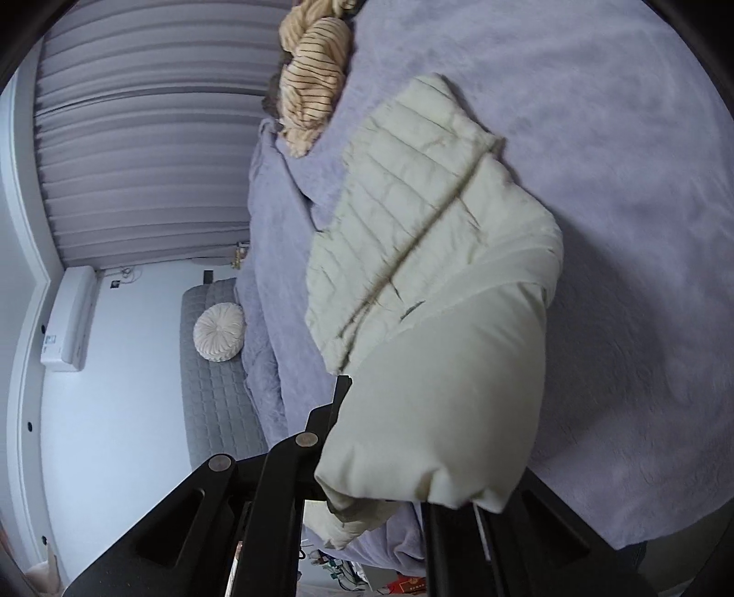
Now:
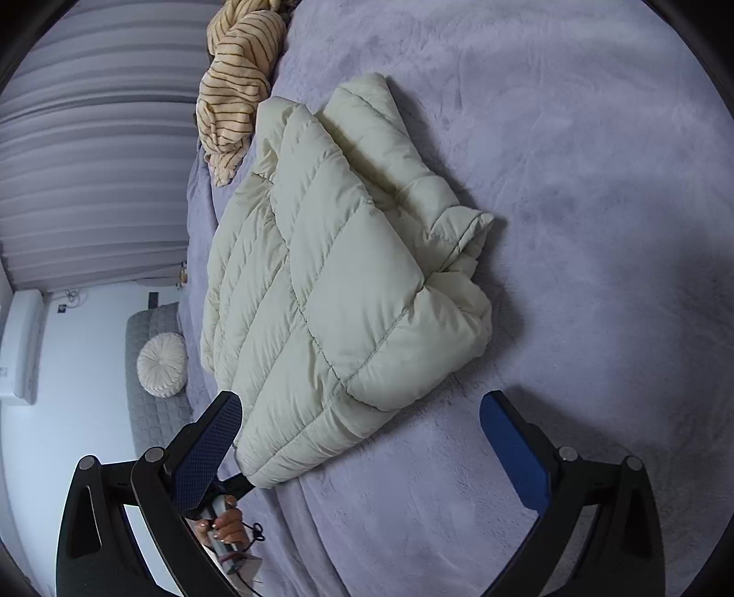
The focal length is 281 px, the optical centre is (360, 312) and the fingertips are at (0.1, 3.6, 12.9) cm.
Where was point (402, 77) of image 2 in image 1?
[450, 75]
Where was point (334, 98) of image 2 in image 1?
[412, 86]
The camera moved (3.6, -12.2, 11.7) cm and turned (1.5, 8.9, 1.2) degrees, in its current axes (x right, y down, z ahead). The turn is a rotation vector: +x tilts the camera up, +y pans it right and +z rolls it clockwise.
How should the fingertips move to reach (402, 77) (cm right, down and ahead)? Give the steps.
In image 1: (450, 75)
Lens distortion: too large to triangulate
Depth ~ 12.9 cm
Right of the camera ~ 2.6 cm
Down from the camera ~ -14.7 cm
Offset = (right, down, depth) - fingertips = (2.6, -14.7, 12.9) - (0.1, 3.6, 12.9) = (2.5, -18.3, 0.0) cm
Is that point where the fingertips would close? no
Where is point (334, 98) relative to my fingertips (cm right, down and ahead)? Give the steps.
In image 1: (412, 86)
Lens distortion: too large to triangulate
Depth ~ 14.4 cm
Right of the camera ~ -1.7 cm
Down from the camera ~ -13.9 cm
Offset = (right, down, depth) - fingertips = (-1.7, -13.9, 14.4) - (0.1, 3.6, 12.9) = (-1.8, -17.5, 1.5) cm
Is that point where the fingertips would close? no
